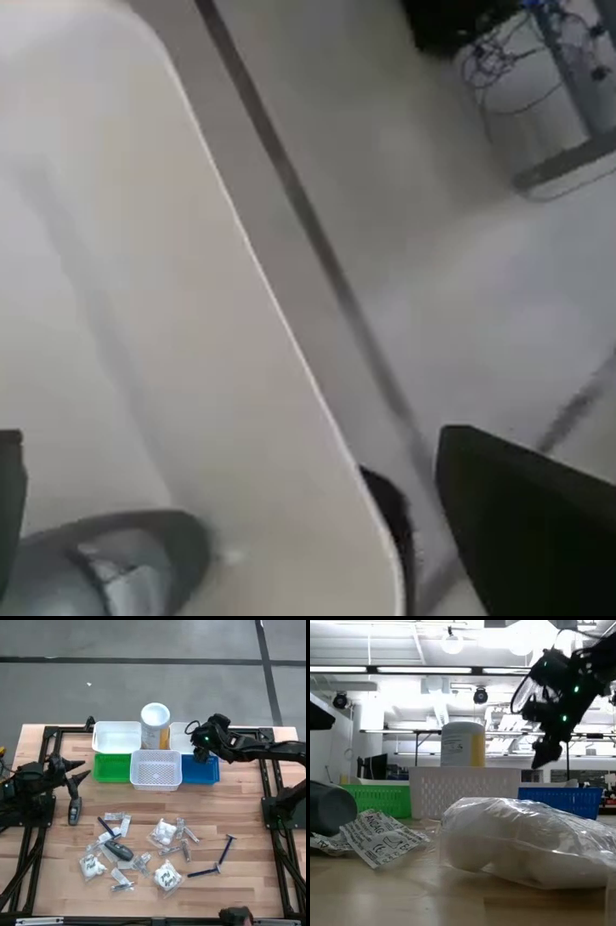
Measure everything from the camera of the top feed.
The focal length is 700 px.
camera distance the point at x=587, y=334 minus the point at x=275, y=165 ... 4 ft.
the point at x=418, y=52 z distance from camera ... 8 ft.
Euclidean the point at x=418, y=52–the point at x=438, y=288 ... 3 ft.
the point at x=438, y=288 depth value ... 7 ft.
